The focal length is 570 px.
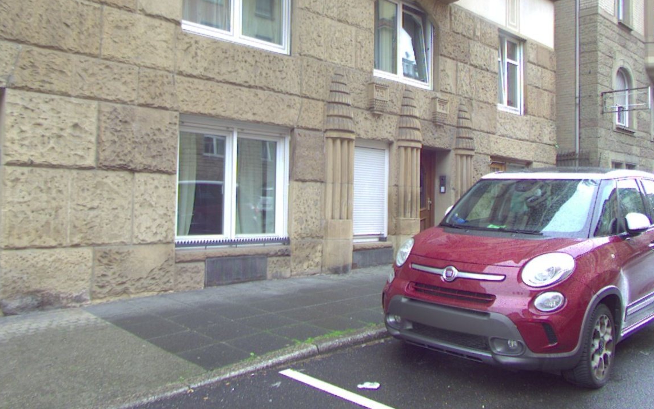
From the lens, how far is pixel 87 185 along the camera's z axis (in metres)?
6.16

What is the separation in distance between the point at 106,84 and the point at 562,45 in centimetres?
1566

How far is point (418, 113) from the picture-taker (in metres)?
10.5

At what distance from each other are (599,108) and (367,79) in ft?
34.9

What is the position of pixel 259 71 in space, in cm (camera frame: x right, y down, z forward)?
(-96, -181, 792)

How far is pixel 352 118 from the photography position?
915cm

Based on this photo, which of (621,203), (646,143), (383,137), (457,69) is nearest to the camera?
(621,203)

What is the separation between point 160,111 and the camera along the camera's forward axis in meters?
6.82

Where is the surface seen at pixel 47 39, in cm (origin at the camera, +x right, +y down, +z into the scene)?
(-302, -171, 579)

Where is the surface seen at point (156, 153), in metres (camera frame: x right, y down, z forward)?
(-2.09, -0.60, 6.78)

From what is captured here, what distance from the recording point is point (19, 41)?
558cm

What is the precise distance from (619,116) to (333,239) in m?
13.3

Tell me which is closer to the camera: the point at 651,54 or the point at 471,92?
the point at 471,92

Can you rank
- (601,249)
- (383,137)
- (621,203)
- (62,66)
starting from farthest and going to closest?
1. (383,137)
2. (62,66)
3. (621,203)
4. (601,249)

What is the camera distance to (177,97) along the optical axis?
6.96 m

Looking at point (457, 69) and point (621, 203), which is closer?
point (621, 203)

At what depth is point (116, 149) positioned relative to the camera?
21.0 ft

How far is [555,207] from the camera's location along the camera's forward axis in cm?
719

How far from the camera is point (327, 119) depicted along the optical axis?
29.2 feet

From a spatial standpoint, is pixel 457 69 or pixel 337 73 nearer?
pixel 337 73

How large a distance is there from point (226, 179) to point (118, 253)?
1.89 metres

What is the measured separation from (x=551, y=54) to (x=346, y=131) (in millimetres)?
8330

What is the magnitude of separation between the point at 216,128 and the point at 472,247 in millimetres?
4240
